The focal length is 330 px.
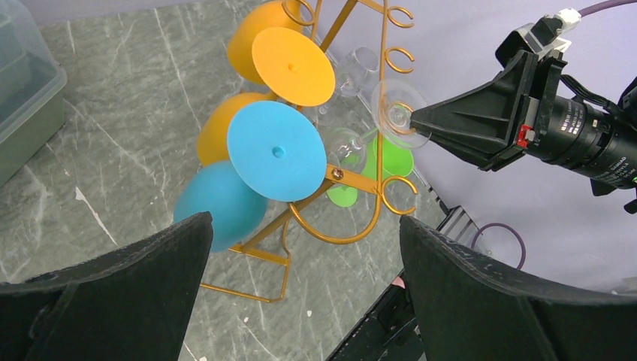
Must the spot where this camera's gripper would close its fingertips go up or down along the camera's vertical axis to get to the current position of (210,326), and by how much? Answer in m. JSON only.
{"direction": "down", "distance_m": 0.189}

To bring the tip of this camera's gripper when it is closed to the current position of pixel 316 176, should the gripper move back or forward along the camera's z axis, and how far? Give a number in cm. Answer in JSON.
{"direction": "forward", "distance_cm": 8.1}

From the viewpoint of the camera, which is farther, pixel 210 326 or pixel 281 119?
pixel 210 326

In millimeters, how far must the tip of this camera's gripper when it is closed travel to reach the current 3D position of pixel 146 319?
75

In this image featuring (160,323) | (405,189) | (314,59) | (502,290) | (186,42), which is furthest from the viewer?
(405,189)

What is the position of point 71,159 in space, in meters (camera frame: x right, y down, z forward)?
(-0.355, -0.034, 0.463)

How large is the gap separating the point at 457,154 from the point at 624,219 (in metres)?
0.53

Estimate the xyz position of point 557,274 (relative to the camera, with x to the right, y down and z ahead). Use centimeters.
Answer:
(54.9, 20.9, 73.4)

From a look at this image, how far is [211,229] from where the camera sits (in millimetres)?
151

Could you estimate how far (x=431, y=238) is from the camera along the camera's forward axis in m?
0.11

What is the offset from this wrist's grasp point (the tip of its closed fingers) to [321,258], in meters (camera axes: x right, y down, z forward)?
(0.012, 0.119, 0.439)

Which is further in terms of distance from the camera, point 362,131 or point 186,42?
point 362,131

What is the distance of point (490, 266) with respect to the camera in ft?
0.28

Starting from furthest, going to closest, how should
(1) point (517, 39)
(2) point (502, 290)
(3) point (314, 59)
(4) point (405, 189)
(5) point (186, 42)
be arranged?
(4) point (405, 189)
(5) point (186, 42)
(1) point (517, 39)
(3) point (314, 59)
(2) point (502, 290)

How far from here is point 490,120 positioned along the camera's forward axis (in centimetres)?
28.0

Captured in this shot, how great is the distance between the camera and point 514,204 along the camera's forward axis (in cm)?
72.5

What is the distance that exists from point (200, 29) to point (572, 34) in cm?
66.9

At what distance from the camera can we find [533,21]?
0.55 meters

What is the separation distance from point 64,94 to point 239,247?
0.36 metres

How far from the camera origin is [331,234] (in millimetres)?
617

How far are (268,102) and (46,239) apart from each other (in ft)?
1.27

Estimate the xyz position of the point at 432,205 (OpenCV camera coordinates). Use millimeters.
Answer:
(277, 56, 783)

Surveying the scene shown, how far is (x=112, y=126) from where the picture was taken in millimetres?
505

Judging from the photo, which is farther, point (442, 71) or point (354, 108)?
point (354, 108)

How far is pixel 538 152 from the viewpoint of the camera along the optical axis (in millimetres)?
284

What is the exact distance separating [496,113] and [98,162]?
20.54 inches

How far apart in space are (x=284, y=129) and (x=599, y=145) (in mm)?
262
